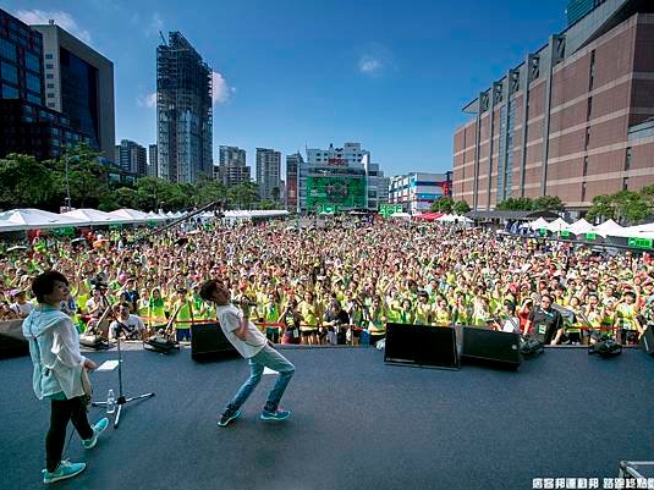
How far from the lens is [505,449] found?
372 cm

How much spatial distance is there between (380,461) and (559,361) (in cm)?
406

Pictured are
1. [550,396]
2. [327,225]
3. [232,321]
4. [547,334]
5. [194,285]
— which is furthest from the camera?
[327,225]

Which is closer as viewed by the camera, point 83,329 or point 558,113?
point 83,329

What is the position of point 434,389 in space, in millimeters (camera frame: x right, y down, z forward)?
(1472, 1973, 5012)

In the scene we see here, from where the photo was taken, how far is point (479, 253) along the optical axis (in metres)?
19.9

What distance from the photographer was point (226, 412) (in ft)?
13.3

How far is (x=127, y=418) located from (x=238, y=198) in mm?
78061

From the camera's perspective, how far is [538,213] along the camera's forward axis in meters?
41.0

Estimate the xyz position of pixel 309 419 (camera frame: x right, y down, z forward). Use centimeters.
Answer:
(-20, 201, 423)

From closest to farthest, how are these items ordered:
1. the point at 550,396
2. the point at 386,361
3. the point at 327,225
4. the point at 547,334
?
1. the point at 550,396
2. the point at 386,361
3. the point at 547,334
4. the point at 327,225

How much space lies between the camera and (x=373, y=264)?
1451 centimetres

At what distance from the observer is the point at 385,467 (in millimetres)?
3452

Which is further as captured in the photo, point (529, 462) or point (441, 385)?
point (441, 385)

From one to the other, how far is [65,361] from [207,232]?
30099 millimetres

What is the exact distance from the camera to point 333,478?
3304mm

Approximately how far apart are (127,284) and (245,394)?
24.8 feet

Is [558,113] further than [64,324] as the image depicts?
Yes

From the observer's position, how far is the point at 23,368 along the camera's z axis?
553 cm

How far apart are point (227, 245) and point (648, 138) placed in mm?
42092

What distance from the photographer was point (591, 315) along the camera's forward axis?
8.27 meters

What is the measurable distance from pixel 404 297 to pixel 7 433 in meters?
7.34

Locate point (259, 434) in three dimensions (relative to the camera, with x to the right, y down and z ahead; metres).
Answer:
(-0.72, 2.03, 3.94)
